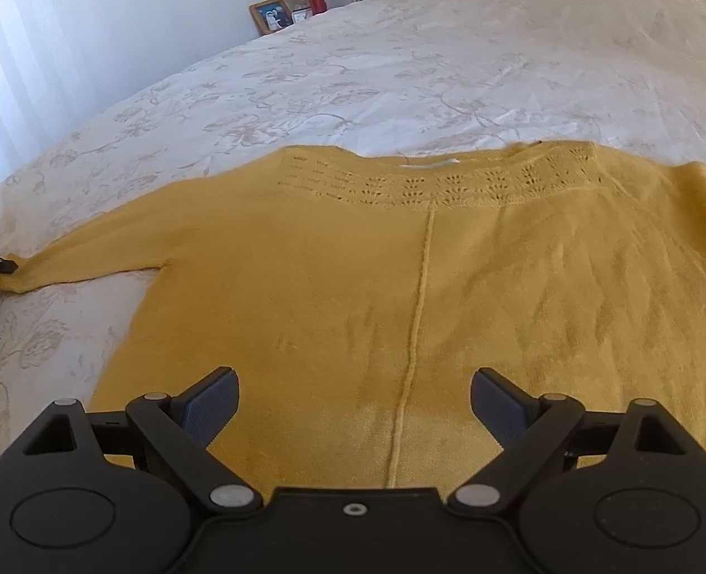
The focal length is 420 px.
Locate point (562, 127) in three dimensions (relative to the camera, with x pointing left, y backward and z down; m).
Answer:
(-0.210, -0.357, -0.159)

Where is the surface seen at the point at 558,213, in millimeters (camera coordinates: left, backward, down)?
(-141, -259, -50)

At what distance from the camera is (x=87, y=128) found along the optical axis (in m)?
0.661

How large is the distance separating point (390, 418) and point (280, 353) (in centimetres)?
7.5

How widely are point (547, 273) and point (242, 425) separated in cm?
18.6

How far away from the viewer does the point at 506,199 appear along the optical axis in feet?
0.925

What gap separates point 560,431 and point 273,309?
0.199m

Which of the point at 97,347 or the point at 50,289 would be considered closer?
the point at 97,347

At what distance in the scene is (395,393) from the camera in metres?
0.190

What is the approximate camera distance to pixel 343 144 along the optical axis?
1.312 feet

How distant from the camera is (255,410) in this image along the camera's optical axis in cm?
20.0

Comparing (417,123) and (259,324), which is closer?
(259,324)

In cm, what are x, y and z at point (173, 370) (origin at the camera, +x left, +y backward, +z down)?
(10.7, -23.0, 5.0)

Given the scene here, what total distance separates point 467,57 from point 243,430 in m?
0.606

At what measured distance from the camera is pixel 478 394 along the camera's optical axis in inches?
4.84

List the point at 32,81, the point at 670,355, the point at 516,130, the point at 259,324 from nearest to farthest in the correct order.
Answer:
1. the point at 670,355
2. the point at 259,324
3. the point at 516,130
4. the point at 32,81

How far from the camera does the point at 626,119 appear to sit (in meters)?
0.355

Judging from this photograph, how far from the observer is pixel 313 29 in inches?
33.81

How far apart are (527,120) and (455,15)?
1.933 ft

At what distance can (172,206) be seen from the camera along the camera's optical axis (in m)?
0.379

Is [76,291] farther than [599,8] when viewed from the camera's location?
No

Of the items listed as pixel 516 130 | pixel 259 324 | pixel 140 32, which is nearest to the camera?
pixel 259 324

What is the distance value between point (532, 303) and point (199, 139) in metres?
0.462
